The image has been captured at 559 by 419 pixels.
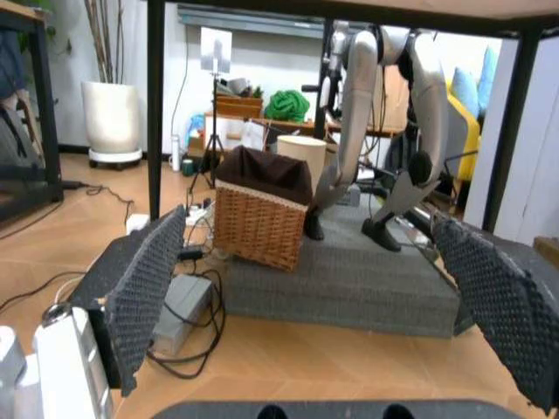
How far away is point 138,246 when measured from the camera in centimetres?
8.5

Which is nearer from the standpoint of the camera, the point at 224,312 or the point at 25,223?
the point at 224,312

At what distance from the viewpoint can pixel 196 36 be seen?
242.0 cm

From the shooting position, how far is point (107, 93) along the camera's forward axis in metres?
2.093

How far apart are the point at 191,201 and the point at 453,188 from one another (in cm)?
186.9

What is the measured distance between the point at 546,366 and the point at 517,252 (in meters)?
0.024

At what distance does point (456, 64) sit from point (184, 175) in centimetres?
242.3

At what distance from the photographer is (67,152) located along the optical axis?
2574mm

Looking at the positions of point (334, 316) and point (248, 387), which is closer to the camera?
point (248, 387)

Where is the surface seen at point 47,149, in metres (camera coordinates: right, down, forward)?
(-1.267, -0.248, 1.528)

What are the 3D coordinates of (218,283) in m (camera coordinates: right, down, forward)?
(-0.226, 0.211, 1.080)

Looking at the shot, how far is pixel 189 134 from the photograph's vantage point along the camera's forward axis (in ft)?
7.834

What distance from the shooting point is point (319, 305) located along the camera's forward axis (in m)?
0.934

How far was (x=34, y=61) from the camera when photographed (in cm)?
141.8

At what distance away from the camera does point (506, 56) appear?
1.640 meters

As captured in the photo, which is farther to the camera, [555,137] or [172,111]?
[172,111]

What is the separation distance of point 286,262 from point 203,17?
194.9 cm

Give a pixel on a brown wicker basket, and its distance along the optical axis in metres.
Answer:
[261,215], 0.931 metres
